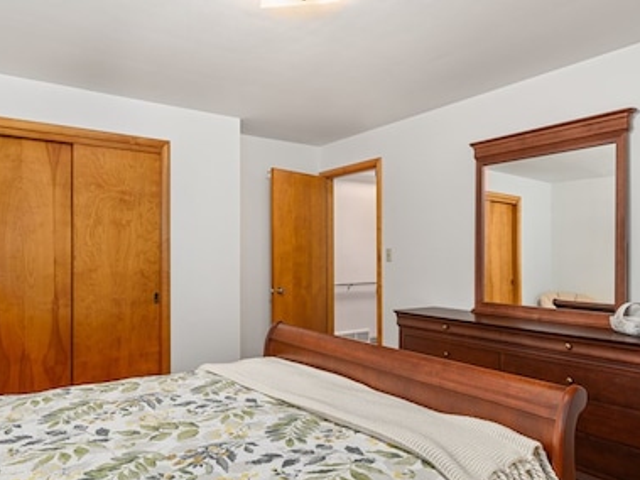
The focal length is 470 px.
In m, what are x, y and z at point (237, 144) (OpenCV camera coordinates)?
(-0.71, -0.79, 3.88)

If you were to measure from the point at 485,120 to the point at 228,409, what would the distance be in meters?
2.78

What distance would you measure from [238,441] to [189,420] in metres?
0.28

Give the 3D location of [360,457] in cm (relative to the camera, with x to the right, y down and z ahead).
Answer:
(10, 59, 126)

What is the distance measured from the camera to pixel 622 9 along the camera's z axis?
236cm

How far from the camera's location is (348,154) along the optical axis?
465 cm

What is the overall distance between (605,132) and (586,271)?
2.65 ft

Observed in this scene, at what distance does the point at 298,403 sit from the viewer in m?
1.68

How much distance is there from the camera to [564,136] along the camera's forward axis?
119 inches

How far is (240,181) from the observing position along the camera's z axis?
4273 millimetres

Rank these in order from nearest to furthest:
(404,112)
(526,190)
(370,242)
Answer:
(526,190) → (404,112) → (370,242)

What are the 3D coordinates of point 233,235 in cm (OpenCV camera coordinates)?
(-73, -3, 381)

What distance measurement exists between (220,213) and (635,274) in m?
2.77

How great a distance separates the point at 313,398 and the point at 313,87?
221 centimetres

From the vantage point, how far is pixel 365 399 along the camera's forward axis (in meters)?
1.70

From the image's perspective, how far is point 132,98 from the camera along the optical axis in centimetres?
337

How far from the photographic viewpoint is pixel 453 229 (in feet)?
12.1

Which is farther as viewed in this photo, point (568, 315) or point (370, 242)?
point (370, 242)

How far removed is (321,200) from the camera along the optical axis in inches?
191

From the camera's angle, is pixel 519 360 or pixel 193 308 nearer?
pixel 519 360

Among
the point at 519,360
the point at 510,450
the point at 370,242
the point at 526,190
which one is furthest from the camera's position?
the point at 370,242

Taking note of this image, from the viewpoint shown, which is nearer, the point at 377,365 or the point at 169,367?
the point at 377,365

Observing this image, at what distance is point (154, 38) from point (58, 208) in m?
1.41
